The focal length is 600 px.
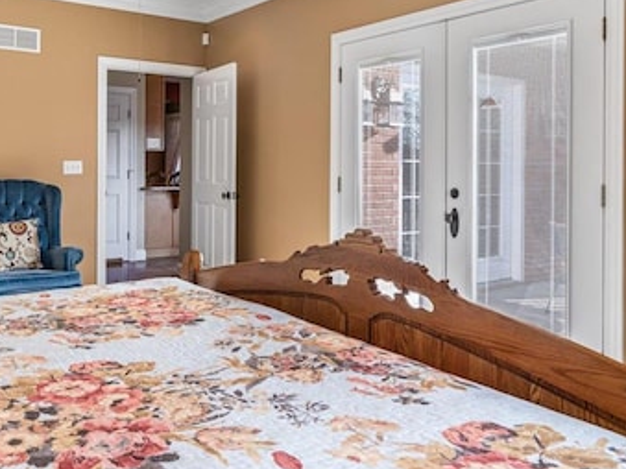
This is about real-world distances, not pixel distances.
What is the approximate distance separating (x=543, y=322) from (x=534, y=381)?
67.8 inches

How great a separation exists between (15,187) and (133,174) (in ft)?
10.2

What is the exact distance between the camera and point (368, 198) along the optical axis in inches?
149

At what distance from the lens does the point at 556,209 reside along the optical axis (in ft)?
9.35

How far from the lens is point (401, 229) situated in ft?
11.9

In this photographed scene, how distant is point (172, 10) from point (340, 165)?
2.29 m

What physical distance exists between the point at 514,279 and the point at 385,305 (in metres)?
1.55

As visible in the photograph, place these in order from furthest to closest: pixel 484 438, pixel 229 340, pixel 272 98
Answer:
1. pixel 272 98
2. pixel 229 340
3. pixel 484 438

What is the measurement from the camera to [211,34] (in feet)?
17.1

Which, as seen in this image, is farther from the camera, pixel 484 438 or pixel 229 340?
pixel 229 340

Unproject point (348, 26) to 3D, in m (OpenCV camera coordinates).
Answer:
(0.23, -1.36, 3.82)

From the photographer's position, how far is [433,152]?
11.1 feet

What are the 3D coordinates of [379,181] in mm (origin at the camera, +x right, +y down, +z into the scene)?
(399, -333, 3705)

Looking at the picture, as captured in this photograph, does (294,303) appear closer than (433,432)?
No

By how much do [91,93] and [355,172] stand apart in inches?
91.9

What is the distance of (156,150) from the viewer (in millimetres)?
7630

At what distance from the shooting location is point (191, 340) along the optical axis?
1.57 m

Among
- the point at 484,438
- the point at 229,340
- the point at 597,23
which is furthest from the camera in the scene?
the point at 597,23

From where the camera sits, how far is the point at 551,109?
2.83m

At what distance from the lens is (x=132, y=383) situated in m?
1.25

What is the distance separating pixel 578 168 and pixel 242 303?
166 cm

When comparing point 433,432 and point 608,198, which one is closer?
point 433,432

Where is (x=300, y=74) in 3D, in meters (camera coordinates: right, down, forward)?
(-0.10, -1.17, 4.25)
